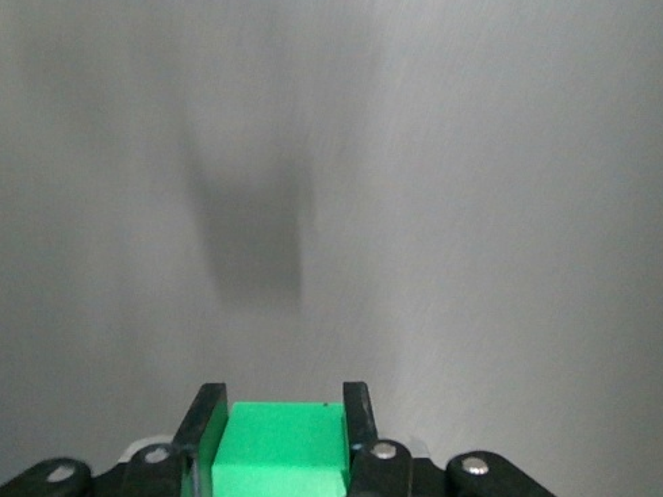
what depth is point 268,490 at
Round it.
I'd say 5 inches.
Let me know the depth of point 489,190. Round it.
I'd estimate 9 inches.
What's the distance between point 236,146 and point 612,11? Round it.
Just about 6 inches.
Could you estimate how far point 236,146 is from the camera? Round it.
It's 8 inches away.
Looking at this photo, what's the depth of point 149,466? Round it.
4 inches.
Point 94,194 is how far from the camera? Round it.
The camera is 9 inches from point 94,194.
distance from camera to point 458,117? Round it.
Maybe 8 inches.
Where along the depth axis is point 612,11, counting from the camera? Round it.
Close to 8 inches.
